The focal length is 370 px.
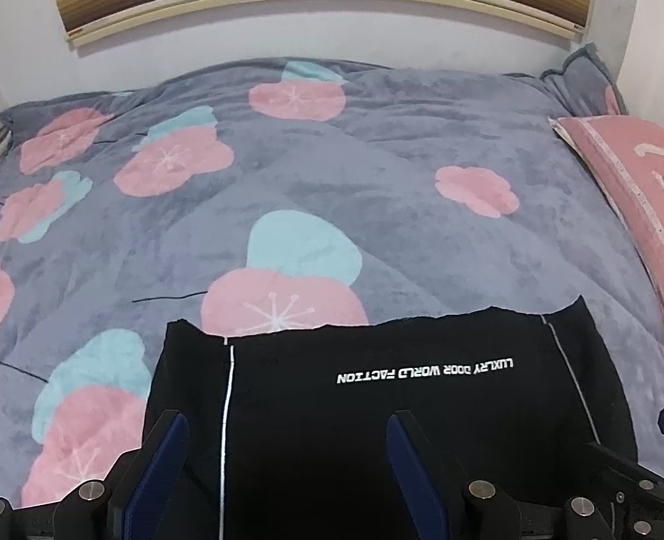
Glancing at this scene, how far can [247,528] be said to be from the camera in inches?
9.72

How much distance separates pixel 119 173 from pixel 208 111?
245mm

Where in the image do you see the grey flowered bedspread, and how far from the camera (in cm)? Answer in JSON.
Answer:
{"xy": [328, 199], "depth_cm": 56.8}

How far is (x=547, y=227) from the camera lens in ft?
1.805

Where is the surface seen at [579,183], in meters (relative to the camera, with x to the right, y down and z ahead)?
(0.535, -0.203, 0.643)

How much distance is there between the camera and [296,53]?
835 millimetres

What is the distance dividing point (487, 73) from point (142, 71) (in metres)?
0.934

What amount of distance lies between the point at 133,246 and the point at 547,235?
65.9 centimetres

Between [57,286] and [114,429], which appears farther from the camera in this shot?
[57,286]

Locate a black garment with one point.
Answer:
(358,448)

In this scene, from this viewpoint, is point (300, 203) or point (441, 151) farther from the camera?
point (441, 151)

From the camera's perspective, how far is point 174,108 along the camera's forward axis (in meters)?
0.756

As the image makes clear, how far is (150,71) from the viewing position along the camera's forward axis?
2.614 ft

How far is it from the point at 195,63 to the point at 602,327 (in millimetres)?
1037

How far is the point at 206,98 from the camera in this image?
2.525 feet

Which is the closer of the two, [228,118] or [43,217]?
[43,217]

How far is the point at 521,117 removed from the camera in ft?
2.535

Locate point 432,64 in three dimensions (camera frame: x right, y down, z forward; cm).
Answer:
(28.9, -57.2, 87.5)

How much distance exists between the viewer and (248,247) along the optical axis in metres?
0.499
